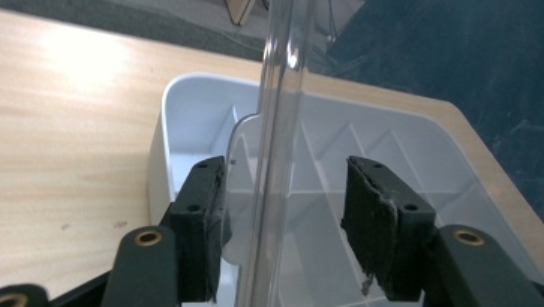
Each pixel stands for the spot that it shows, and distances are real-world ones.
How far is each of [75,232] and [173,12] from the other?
150.8 cm

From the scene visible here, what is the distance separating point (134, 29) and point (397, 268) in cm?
147.9

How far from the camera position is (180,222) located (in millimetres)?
72

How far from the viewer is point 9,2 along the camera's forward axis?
1.116 meters

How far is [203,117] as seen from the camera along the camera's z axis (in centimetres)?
25.0

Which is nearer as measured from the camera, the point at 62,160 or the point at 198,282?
the point at 198,282

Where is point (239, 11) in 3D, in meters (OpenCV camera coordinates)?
(-0.157, -0.670, 1.535)

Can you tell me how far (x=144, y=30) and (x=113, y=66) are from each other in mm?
1197

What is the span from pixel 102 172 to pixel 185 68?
0.494ft

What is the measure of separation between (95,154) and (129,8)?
139.1cm

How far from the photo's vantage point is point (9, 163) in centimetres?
20.6

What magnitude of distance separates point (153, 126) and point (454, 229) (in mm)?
253

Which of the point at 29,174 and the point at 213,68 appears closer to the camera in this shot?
the point at 29,174

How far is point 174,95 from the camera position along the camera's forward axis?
21.7 centimetres

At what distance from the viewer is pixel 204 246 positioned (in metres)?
0.072

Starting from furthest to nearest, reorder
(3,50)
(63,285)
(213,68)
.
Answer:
(213,68), (3,50), (63,285)

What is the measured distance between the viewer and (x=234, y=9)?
1.586 meters

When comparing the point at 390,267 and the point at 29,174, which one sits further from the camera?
the point at 29,174

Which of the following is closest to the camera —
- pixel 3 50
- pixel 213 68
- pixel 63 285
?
pixel 63 285

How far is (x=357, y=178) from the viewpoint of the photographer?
0.097 meters

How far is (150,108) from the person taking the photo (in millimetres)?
286

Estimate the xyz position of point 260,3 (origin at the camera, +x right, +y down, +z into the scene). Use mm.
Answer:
(-64, -769, 1677)

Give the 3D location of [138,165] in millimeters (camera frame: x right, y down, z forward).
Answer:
(-104, 9, 249)
